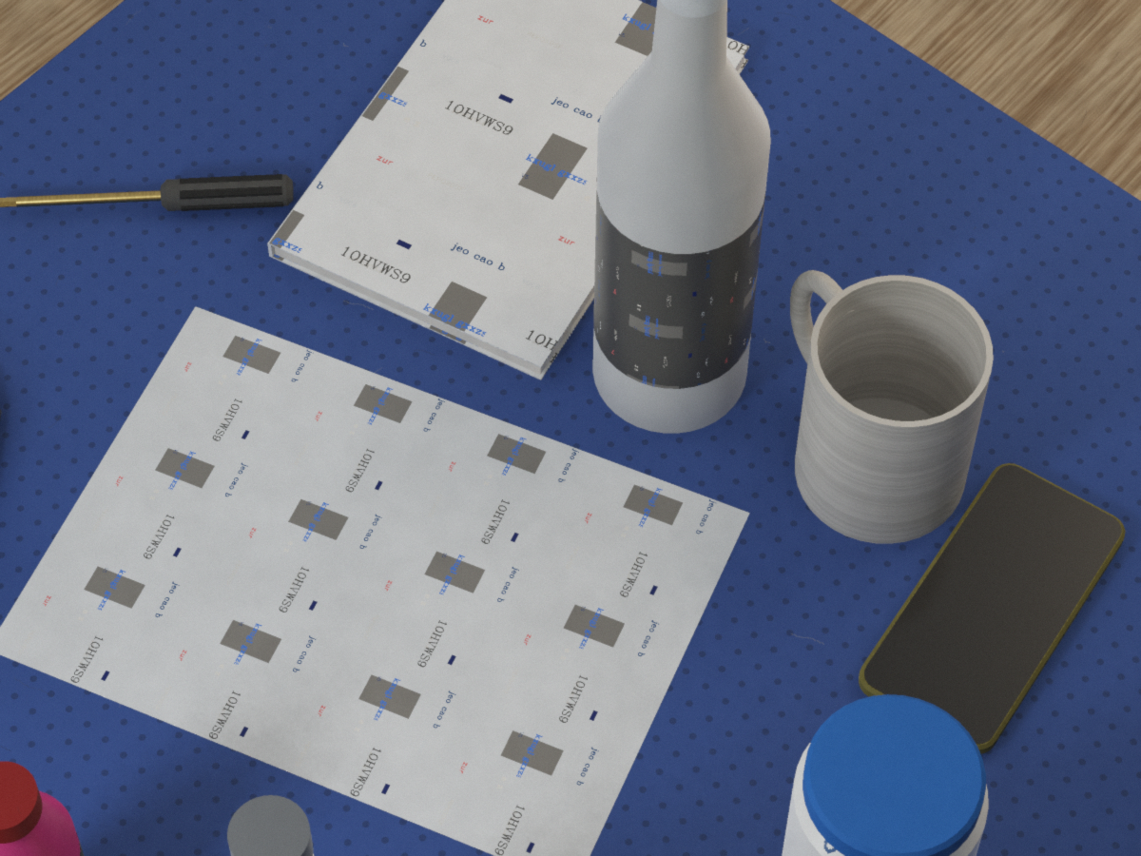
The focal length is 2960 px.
I need the actual distance from the phone @ [995, 602] to the screwdriver @ [185, 194], not the on-screen one.
0.45 meters.
Where along the depth axis is the mug @ [893, 376], counting from the camera?
1.42 meters.
depth from camera for the screwdriver @ [185, 194]
1.49 meters.
Calculate the distance from point [343, 701] to the mug @ [893, 376].
0.31 meters.
